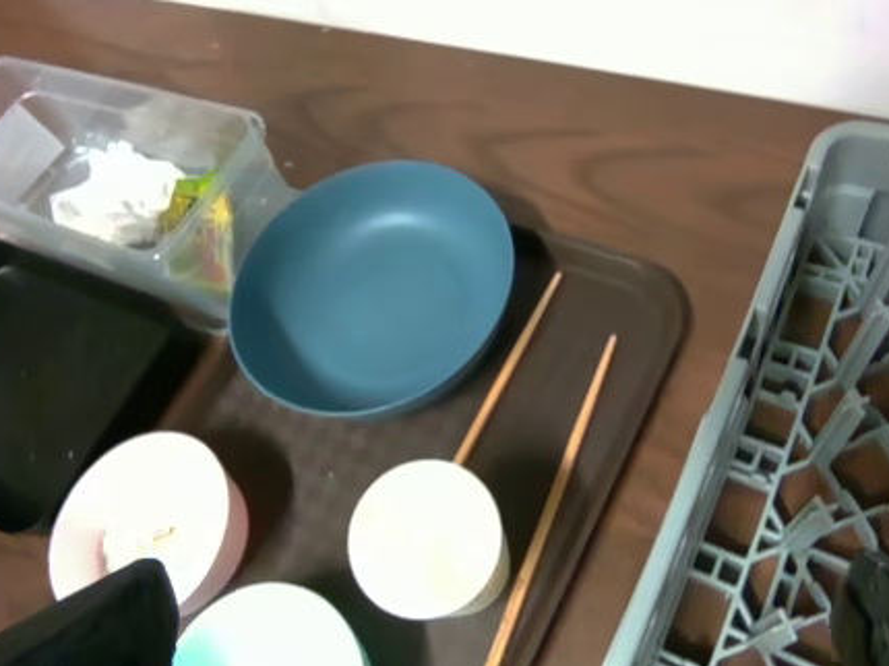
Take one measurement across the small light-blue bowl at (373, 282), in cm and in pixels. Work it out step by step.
Real span ≈ 20.1 cm
Opposite edges: (271, 396), (480, 187)
Span in pixels = sqrt((480 - 271)^2 + (396 - 187)^2) = 296 px
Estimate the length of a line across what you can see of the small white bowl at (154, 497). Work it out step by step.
Real span ≈ 12.0 cm
Opposite edges: (63, 508), (247, 533)
Span in pixels = sqrt((247 - 63)^2 + (533 - 508)^2) = 186 px
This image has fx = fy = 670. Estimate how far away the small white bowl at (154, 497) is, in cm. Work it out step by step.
Depth = focal length * real span / span in pixels = 670 * 12.0 / 186 = 43.2 cm
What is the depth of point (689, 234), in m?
0.472
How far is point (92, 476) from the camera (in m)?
0.423
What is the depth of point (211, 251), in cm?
46.7
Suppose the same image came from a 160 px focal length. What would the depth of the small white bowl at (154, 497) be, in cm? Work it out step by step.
Depth = focal length * real span / span in pixels = 160 * 12.0 / 186 = 10.3 cm
